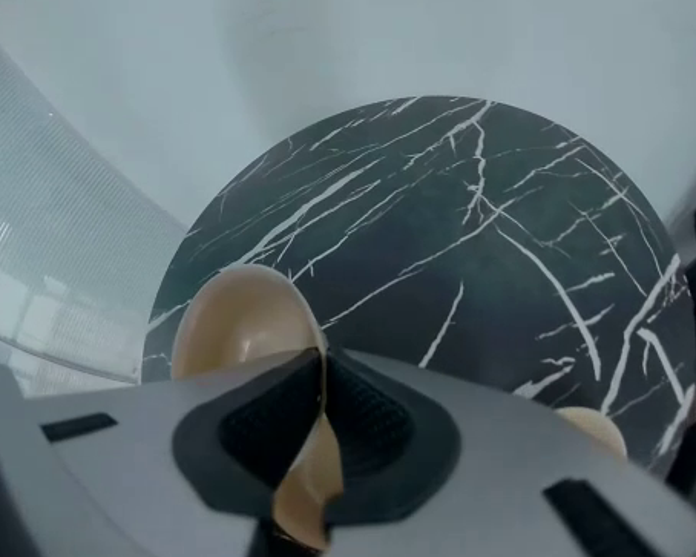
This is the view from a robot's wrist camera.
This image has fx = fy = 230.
**Can you tell how far the point at x=500, y=135 is from the camera, in centimeters? No need to be exact.**
The distance between the lens and the point at x=500, y=135 is 28 centimetres.

**The point at x=364, y=135 nearer to the lens than the point at x=426, y=172? Answer yes or no.**
no

**Depth to the point at x=123, y=178, please. Use centimeters. No need to be exact.**
From where the picture was taken, the point at x=123, y=178 is about 81 centimetres away.

**As seen in the photo, which lies farther from the camera: the point at x=321, y=72 or the point at x=166, y=195?**
Comparing the point at x=321, y=72 with the point at x=166, y=195, the object at greater depth is the point at x=166, y=195.

